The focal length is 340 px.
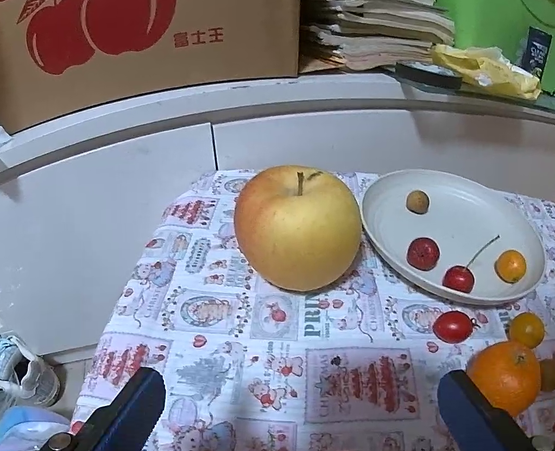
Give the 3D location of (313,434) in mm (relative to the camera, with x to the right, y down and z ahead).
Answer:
(19, 118, 162)

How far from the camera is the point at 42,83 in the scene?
0.316 m

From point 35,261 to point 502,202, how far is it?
61.4cm

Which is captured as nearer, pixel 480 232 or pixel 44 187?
pixel 480 232

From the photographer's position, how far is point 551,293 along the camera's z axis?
0.234m

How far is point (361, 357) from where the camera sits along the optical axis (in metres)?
0.201

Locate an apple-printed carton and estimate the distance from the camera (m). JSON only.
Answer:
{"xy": [126, 16], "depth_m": 0.296}

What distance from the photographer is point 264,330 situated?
222mm

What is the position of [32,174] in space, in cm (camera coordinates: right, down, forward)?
(-30.1, -7.5, 32.7)

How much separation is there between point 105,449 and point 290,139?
15.29 inches

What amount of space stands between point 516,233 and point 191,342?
0.332 meters

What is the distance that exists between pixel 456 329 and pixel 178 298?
206 millimetres

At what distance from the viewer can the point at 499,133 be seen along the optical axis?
0.488m

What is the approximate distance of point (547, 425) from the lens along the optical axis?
0.467ft

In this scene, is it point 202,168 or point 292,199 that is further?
point 202,168

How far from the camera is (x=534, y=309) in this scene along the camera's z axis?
0.740 feet

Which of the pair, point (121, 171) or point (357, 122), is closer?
point (121, 171)

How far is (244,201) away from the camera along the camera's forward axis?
0.225 meters
